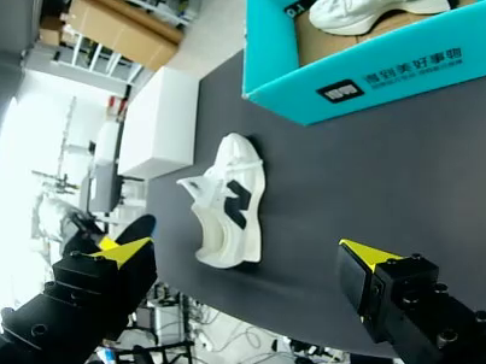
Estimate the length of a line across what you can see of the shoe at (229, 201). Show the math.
True size ≈ 15.3 cm
Edges: (192, 211), (265, 192)
Size in pixels = √((265 - 192)² + (211 - 192)²) = 75 px
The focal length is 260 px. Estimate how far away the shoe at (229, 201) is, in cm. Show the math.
Distance from the camera = focal length · true size / size in pixels = 260 · 15.3 / 75 = 53.0 cm
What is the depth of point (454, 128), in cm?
27.1
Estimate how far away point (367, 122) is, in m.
0.38
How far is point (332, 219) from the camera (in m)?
0.40
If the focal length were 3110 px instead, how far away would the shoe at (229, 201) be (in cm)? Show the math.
Distance from the camera = focal length · true size / size in pixels = 3110 · 15.3 / 75 = 634.4 cm
